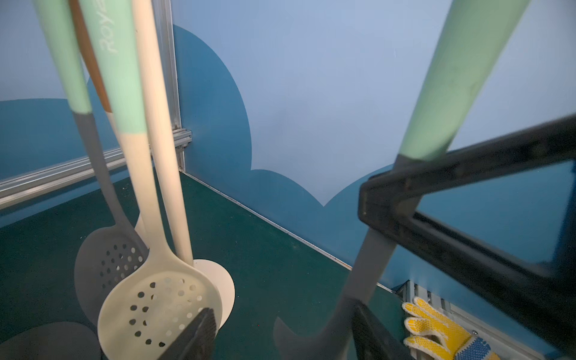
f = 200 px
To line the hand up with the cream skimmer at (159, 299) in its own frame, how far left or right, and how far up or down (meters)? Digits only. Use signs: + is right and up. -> [-0.119, -0.082]
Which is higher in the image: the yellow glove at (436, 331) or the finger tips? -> the finger tips
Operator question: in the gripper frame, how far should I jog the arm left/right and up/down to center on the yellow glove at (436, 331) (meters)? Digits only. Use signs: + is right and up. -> [0.289, -0.295]
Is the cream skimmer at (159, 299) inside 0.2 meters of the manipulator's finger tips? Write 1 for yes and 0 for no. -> 1
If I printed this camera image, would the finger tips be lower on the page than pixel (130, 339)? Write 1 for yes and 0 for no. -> 0
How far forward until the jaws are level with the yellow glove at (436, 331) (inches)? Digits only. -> 6.6
